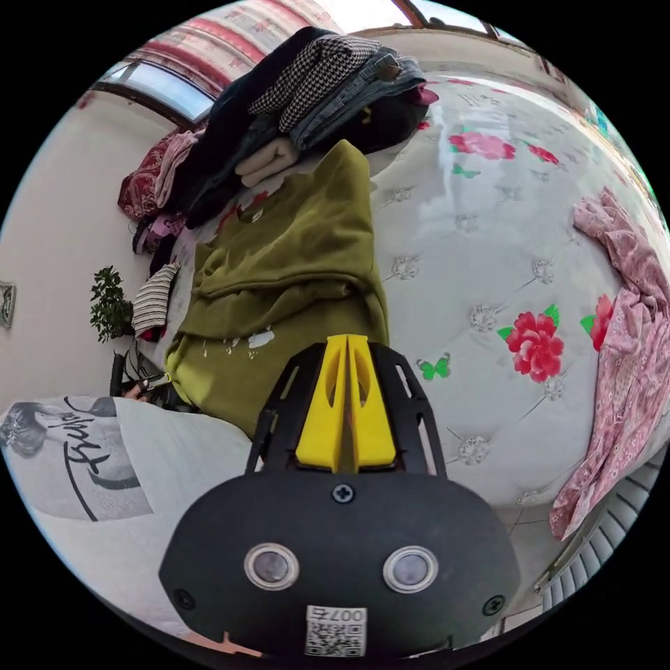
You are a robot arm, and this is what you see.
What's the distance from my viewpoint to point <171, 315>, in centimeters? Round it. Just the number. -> 57
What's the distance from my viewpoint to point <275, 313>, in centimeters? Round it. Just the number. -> 26
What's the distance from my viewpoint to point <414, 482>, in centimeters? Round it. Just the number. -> 5
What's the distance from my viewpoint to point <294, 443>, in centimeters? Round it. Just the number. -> 6
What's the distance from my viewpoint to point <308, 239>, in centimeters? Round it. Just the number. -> 24
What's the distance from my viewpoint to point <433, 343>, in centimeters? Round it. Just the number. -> 19
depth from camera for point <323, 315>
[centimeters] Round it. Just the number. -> 24
